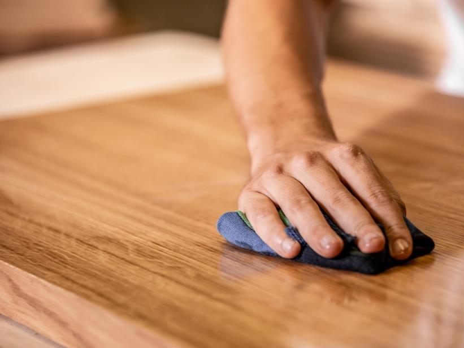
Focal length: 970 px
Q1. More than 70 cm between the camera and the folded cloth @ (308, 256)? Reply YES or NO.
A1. NO

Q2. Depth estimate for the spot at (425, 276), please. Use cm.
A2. 56.0 cm

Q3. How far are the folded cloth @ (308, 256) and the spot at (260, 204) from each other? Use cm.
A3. 4.9 cm

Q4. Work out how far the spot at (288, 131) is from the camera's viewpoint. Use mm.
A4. 673 mm

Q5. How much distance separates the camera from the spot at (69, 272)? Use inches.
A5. 22.2 in

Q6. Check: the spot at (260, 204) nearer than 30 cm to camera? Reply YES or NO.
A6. NO

